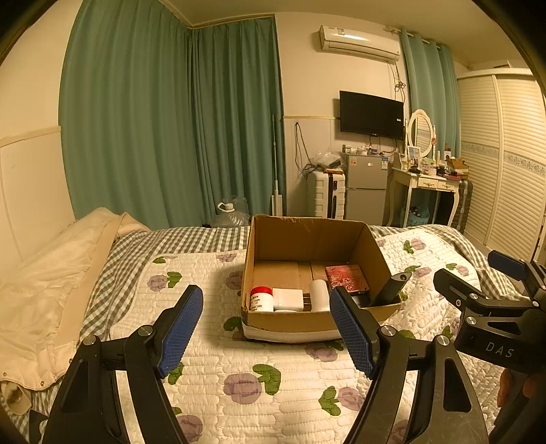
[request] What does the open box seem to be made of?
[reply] It seems to be made of brown cardboard.
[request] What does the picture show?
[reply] A bedroom with an open box of small items on a floral quilted bed, green curtains and a TV behind it, and black gripper arms in the foreground.
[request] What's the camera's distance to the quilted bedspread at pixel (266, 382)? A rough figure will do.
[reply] Relative to the camera, the quilted bedspread at pixel (266, 382) sits at a depth of 8 inches.
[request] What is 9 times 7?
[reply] It's 63.
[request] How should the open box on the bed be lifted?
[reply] Keep it level, supporting its base.
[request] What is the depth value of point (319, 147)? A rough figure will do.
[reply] The distance between the lens and point (319, 147) is 72 inches.
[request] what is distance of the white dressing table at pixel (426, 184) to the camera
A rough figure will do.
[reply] The white dressing table at pixel (426, 184) has a depth from the camera of 55 inches.
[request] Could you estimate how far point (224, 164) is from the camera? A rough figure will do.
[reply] From the viewpoint of this photo, point (224, 164) is 80 inches away.
